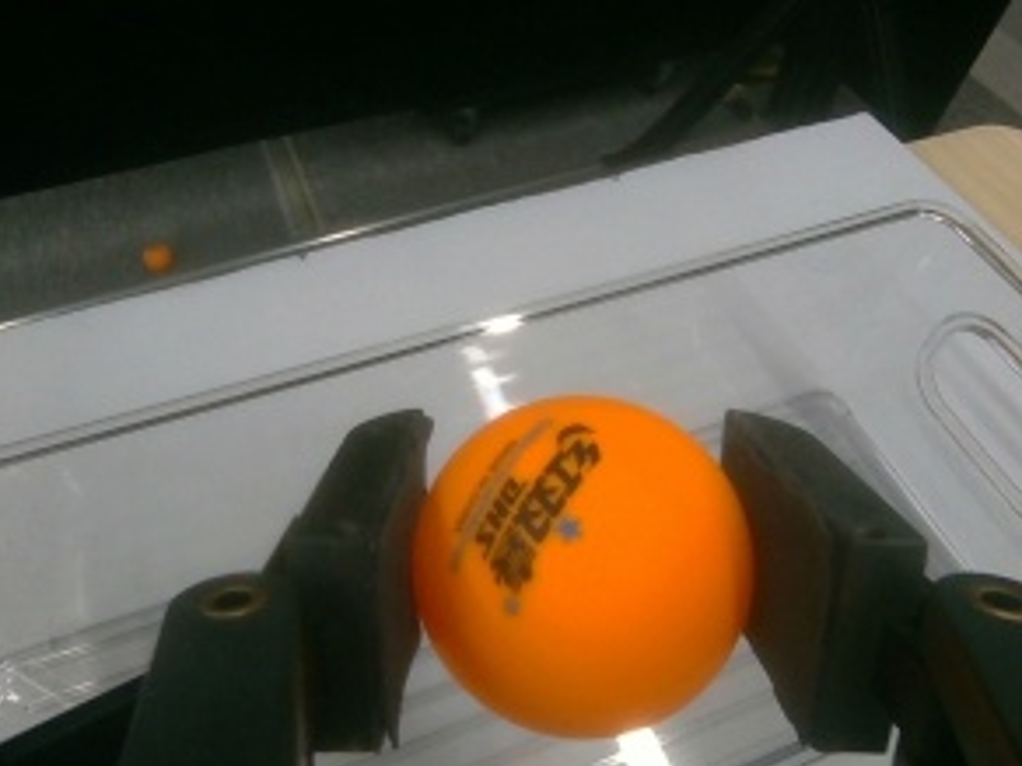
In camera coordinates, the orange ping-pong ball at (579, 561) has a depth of seventy-four millimetres.
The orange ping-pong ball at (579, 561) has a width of thirty-six millimetres.
